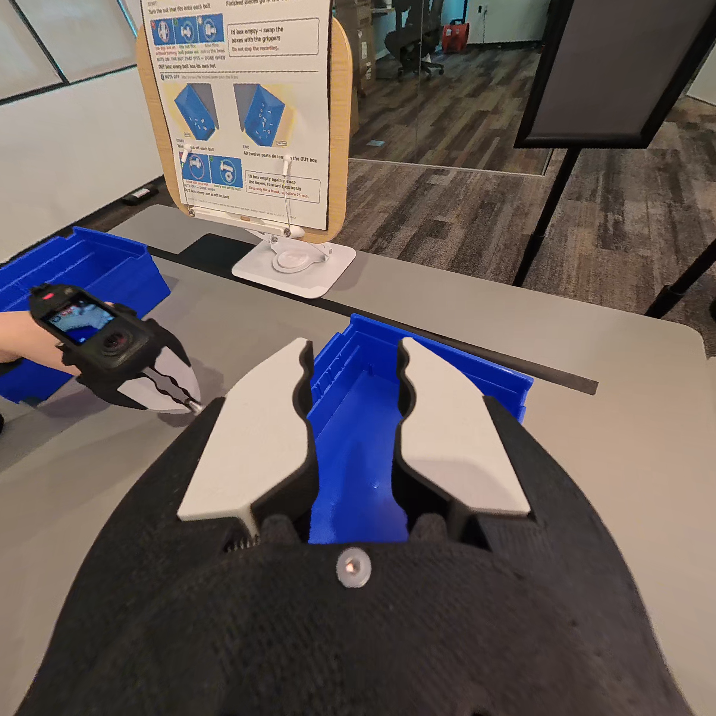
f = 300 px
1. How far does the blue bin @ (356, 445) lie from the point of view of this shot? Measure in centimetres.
About 37 centimetres
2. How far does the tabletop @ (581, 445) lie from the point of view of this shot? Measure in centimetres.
About 35 centimetres
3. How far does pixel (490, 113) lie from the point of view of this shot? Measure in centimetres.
About 319 centimetres
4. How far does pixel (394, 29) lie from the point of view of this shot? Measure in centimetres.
About 426 centimetres
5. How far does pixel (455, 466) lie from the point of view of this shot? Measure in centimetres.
About 7 centimetres
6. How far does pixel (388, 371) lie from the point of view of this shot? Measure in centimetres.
About 41 centimetres
